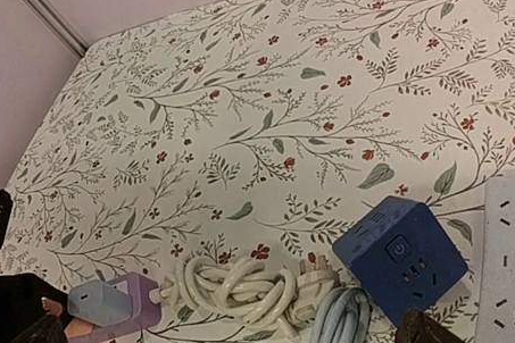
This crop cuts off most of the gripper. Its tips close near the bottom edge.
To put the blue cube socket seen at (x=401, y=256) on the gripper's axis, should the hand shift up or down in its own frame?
To aim directly at the blue cube socket seen at (x=401, y=256), the end effector must shift, in its own frame, down.
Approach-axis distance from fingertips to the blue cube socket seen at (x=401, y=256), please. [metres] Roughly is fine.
Something like 0.09 m.
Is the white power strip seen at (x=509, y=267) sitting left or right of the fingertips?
Right, judging by the image.
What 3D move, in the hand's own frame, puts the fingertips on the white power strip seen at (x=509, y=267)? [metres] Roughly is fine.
The gripper should go 0.18 m to the right, 0.07 m down and 0.08 m forward.
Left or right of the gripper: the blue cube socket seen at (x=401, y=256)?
Going by the photo, right.
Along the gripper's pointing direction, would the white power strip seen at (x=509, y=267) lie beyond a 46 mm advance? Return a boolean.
True
